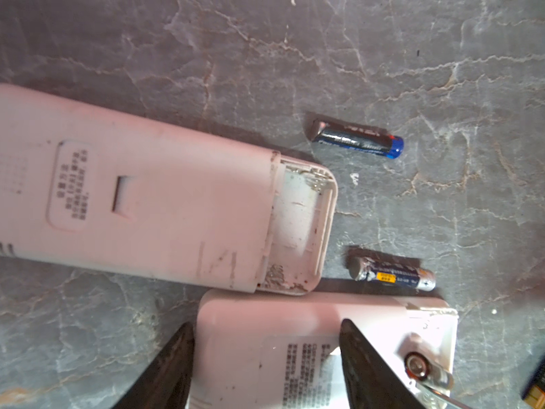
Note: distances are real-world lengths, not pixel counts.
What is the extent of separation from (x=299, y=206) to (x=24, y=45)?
12.2cm

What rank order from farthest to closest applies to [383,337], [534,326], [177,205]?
[534,326], [383,337], [177,205]

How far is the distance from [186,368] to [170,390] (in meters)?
0.013

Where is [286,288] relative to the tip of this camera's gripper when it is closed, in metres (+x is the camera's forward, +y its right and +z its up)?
(0.004, 0.009, 0.017)

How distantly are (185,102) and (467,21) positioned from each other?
0.483ft

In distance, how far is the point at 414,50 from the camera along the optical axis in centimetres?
11.5

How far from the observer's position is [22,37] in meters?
0.084

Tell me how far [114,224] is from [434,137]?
150 mm

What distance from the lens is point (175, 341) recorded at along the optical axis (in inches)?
3.19

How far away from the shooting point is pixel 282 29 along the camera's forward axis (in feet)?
0.335

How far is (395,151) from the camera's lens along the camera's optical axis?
106mm

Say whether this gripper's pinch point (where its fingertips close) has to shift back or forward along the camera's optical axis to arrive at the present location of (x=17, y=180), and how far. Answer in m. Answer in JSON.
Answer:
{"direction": "back", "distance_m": 0.022}

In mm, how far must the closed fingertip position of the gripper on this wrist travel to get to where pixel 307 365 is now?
20

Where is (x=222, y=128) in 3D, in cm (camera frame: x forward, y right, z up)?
(9.9, -2.2, 3.1)

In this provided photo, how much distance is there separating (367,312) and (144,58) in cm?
13.7

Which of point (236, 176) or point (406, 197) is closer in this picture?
point (236, 176)

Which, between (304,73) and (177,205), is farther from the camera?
(304,73)

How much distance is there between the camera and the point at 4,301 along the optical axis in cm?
8.7

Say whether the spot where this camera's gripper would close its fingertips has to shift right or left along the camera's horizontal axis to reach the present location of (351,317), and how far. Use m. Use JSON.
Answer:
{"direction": "right", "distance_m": 0.037}

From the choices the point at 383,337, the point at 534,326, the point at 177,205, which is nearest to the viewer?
the point at 177,205

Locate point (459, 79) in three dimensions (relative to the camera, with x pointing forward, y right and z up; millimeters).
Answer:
(121, 97, 61)

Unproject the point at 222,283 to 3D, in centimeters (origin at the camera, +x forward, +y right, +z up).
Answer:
(8.7, -1.9, -2.8)

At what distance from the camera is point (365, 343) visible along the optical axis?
8.0 cm

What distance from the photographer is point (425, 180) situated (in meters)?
0.121

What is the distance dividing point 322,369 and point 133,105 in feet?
0.420

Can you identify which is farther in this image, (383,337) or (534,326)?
(534,326)

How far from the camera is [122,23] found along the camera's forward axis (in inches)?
3.53
